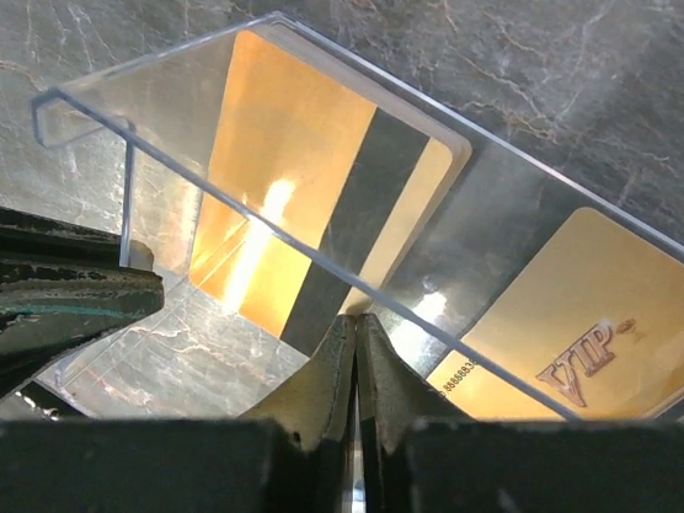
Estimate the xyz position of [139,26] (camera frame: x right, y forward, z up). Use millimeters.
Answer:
(-53, 143, 61)

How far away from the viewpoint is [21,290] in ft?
0.339

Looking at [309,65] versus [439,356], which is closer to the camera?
[309,65]

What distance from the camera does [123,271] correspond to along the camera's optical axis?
13.0 centimetres

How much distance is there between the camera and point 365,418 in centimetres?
7.9

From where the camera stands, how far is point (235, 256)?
0.565 feet

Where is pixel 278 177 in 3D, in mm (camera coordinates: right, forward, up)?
(-16, 134, 20)

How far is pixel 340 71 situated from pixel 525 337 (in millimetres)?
82

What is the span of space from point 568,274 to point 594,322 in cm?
1.4

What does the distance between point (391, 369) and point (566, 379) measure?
2.58 inches

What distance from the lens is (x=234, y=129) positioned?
0.132 meters

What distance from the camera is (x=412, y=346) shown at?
15.9 cm

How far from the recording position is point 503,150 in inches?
4.62

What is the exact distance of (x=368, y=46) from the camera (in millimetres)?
119

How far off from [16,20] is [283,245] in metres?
0.103

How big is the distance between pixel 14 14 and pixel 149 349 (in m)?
0.137

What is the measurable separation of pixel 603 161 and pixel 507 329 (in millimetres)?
50

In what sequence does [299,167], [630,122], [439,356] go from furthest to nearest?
[439,356] → [299,167] → [630,122]

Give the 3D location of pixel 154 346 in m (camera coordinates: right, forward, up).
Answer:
(-0.082, 0.234, -0.039)

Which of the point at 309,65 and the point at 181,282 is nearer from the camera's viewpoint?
the point at 309,65

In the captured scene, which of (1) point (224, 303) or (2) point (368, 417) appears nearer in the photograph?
(2) point (368, 417)

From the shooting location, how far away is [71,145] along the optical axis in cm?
18.2

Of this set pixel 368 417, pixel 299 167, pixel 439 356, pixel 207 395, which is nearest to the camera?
pixel 368 417
